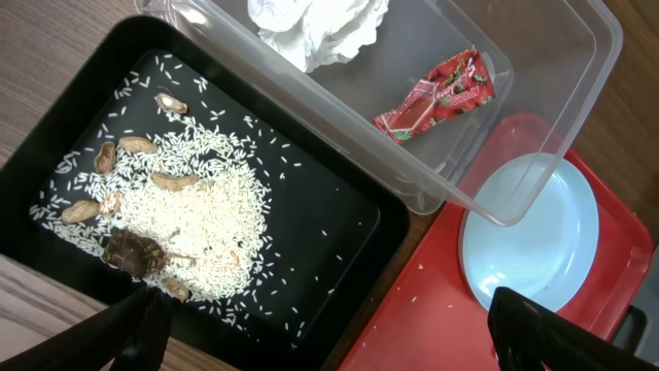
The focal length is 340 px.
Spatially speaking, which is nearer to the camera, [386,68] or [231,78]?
[231,78]

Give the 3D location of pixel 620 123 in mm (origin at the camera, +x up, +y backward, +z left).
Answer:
(79, -410, -361)

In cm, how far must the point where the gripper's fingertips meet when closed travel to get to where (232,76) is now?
21.1

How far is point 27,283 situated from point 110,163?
0.11 metres

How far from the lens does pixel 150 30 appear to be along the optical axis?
0.786 ft

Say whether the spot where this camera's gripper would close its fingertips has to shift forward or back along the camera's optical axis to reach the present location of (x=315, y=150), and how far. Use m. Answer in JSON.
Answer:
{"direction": "forward", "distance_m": 0.197}

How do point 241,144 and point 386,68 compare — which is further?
point 386,68

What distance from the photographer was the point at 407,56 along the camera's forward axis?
322 millimetres

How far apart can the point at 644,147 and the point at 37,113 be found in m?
0.65

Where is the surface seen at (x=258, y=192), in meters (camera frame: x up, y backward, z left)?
(-0.005, -0.292, 0.062)

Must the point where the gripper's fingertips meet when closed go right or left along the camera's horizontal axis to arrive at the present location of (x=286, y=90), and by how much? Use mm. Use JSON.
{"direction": "left", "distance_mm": 34}

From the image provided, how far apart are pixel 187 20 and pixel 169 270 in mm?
201

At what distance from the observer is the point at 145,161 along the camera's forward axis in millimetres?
265

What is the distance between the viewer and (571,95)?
0.863 ft

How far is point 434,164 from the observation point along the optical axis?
335mm

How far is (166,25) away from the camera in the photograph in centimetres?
22.9

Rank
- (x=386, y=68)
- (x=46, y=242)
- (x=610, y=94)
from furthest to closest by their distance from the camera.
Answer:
1. (x=610, y=94)
2. (x=386, y=68)
3. (x=46, y=242)

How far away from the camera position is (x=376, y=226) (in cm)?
32.5

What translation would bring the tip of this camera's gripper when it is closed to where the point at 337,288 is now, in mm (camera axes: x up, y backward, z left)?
(-63, -223, -8)

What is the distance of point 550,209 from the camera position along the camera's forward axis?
38.2 centimetres

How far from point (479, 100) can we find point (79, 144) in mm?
349

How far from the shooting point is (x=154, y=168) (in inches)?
10.54

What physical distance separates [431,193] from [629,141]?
1.004 ft

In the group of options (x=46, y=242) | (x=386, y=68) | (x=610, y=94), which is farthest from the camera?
(x=610, y=94)

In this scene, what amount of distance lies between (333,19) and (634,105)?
41.4cm

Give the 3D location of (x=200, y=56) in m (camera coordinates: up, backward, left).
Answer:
(0.097, -0.247, 0.096)

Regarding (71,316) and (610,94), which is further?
(610,94)
